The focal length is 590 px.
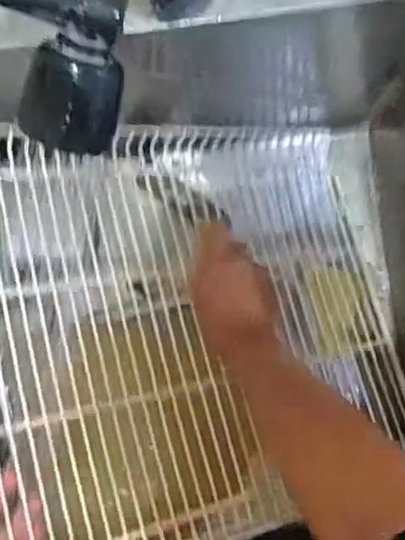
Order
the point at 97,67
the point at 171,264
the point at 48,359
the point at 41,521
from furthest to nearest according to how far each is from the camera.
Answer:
the point at 171,264, the point at 48,359, the point at 41,521, the point at 97,67

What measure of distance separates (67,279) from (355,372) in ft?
1.028

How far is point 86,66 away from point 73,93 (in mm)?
15

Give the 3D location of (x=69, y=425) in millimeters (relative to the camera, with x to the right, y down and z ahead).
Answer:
(-114, 133, 496)

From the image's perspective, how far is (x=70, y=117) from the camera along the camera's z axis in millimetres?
309

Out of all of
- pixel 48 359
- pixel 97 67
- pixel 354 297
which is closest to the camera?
pixel 97 67

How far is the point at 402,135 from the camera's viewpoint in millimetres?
704

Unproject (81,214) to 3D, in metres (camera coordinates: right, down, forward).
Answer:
(-0.116, -0.052, 0.570)

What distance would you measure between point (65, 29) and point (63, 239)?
0.281 m

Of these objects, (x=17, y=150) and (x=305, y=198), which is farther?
(x=305, y=198)

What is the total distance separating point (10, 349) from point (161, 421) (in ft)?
0.486

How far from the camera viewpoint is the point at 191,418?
0.545 metres

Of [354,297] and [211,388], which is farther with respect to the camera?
[354,297]

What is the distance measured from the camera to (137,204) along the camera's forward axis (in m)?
0.602

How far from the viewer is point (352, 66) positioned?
2.400 feet

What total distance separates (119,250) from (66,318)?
8.7cm

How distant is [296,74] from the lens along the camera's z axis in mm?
762

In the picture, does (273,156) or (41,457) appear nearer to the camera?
(41,457)

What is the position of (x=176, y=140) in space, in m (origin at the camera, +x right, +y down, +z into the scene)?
(-0.028, -0.133, 0.625)

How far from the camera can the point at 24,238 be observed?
0.539m

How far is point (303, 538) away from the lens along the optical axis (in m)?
0.512

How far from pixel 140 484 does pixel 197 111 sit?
481 mm

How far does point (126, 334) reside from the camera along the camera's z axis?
54.9cm
